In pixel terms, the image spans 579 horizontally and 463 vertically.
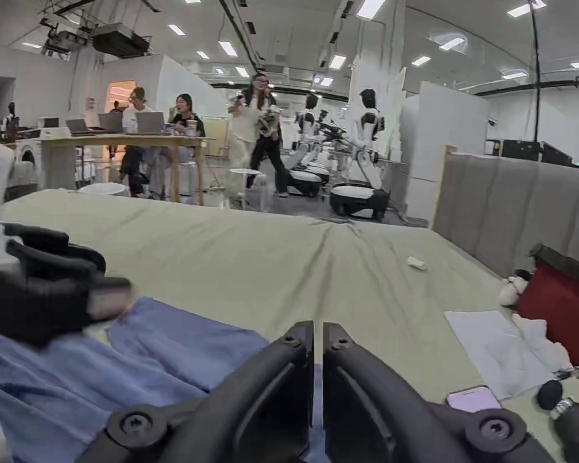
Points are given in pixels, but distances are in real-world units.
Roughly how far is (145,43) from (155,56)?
56.5 cm

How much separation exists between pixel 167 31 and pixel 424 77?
834.6 cm

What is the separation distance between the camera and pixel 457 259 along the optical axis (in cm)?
65.6

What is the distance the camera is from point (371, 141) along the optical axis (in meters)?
2.587

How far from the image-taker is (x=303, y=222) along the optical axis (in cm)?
91.7

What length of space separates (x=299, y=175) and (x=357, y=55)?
382.5cm

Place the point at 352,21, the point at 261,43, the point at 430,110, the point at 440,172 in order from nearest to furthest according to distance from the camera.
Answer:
the point at 440,172
the point at 430,110
the point at 352,21
the point at 261,43

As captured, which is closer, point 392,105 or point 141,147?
point 141,147

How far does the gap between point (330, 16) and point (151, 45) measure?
547.3cm

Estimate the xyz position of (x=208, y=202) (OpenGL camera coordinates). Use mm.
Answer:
(-985, 335, -2934)

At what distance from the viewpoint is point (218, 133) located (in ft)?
22.599

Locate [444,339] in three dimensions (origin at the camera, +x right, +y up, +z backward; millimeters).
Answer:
(254, -190, -343)

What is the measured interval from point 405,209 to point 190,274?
9.525ft

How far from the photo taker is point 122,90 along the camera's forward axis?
556.9 centimetres

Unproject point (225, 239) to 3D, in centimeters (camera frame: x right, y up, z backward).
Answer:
(-17.7, -2.2, -68.4)

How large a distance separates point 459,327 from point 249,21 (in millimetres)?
9005

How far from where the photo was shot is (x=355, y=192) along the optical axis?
2.748m

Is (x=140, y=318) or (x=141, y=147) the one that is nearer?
(x=140, y=318)

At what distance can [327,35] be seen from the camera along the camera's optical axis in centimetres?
574.7

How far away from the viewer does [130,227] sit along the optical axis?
0.669m

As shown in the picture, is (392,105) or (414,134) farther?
(392,105)

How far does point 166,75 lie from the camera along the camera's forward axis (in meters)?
5.606

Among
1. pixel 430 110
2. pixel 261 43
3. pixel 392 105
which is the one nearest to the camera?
pixel 430 110
